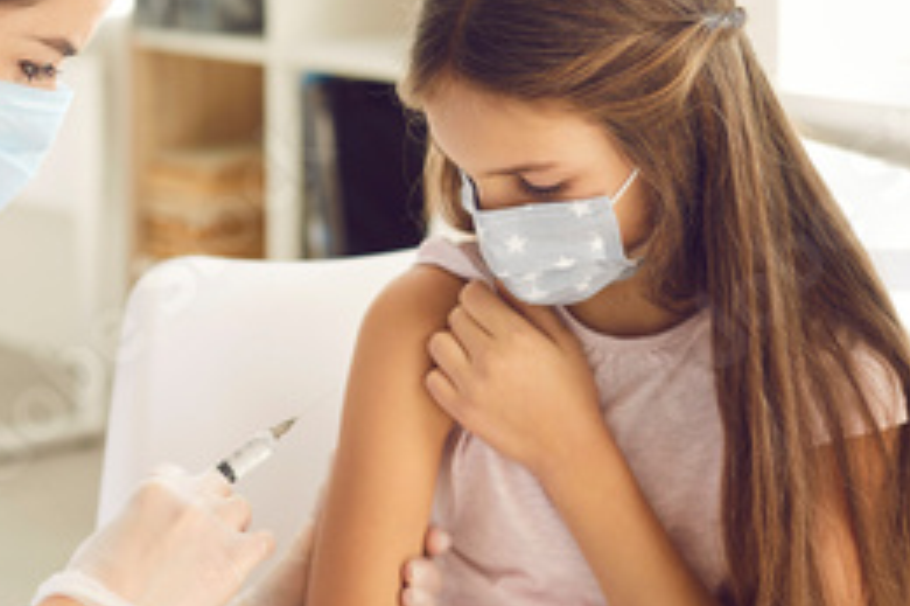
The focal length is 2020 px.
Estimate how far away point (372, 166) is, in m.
3.525
